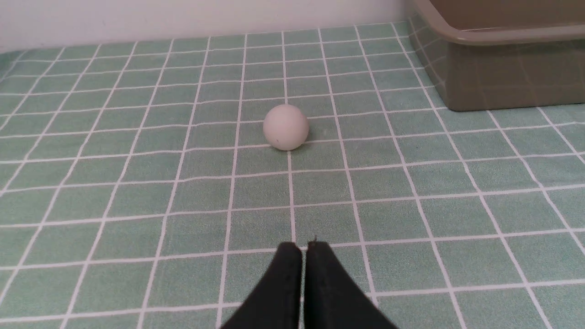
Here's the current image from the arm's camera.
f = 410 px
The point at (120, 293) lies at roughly 26.5 centimetres from the camera.
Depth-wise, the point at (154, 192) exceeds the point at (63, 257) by 4.6 centimetres.
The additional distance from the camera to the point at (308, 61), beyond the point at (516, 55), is 14.8 centimetres.
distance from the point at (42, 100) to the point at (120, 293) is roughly 27.8 centimetres
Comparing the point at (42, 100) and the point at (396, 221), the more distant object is the point at (42, 100).
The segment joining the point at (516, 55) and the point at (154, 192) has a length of 31.8 centimetres.
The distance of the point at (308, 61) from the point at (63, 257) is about 33.1 centimetres.
